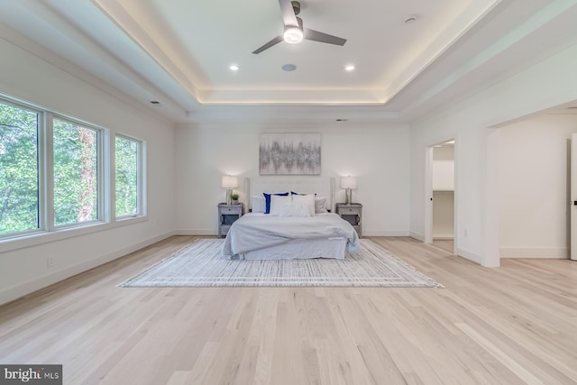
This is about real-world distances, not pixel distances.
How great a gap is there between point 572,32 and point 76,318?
5012 mm

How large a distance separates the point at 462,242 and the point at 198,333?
4.09 m

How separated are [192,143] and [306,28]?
4.09 meters

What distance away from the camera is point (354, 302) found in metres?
2.49

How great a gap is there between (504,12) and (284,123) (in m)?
4.19

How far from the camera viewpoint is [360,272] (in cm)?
332

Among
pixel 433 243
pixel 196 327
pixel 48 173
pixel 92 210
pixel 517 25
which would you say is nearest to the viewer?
pixel 196 327

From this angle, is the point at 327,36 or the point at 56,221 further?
the point at 56,221

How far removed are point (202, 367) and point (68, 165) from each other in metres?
3.20

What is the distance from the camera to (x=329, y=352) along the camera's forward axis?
1739 mm

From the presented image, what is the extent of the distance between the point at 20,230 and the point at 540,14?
17.5ft

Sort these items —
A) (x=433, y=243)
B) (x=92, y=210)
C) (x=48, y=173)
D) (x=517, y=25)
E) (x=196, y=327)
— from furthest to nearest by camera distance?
1. (x=433, y=243)
2. (x=92, y=210)
3. (x=48, y=173)
4. (x=517, y=25)
5. (x=196, y=327)

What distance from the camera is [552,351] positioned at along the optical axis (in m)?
1.75

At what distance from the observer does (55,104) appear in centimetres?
298

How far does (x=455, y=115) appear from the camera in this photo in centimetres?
433

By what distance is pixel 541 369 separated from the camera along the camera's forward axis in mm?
1577

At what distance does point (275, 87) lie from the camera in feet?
15.9

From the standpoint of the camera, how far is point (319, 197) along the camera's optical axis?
577 cm

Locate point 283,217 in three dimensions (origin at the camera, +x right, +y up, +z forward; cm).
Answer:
(-9, -46, 472)

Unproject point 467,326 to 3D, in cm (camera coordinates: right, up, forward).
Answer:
(140, -105, 205)

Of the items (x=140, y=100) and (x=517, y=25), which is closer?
(x=517, y=25)

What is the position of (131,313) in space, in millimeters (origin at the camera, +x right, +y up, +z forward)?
(-1373, -1054, 2279)

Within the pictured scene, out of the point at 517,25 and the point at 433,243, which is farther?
the point at 433,243
